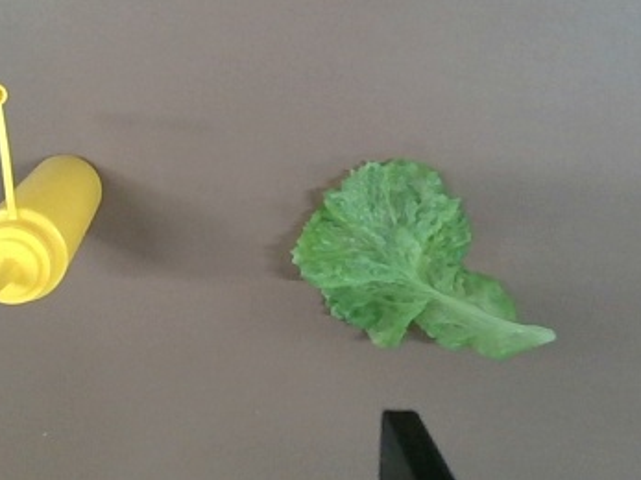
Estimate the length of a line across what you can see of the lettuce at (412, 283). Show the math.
Physical size ≈ 13.5 cm
Edges: (341, 183), (459, 348)
Size in pixels = sqrt((459 - 341)^2 + (348 - 183)^2) = 203 px
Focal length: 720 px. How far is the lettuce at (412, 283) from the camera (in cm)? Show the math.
Distance from the camera = focal length * physical size / size in pixels = 720 * 13.5 / 203 = 47.9 cm
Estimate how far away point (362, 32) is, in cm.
45.2
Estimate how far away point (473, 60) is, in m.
0.455
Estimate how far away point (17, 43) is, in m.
0.453
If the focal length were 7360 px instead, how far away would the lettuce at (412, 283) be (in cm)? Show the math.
Distance from the camera = focal length * physical size / size in pixels = 7360 * 13.5 / 203 = 489.5 cm
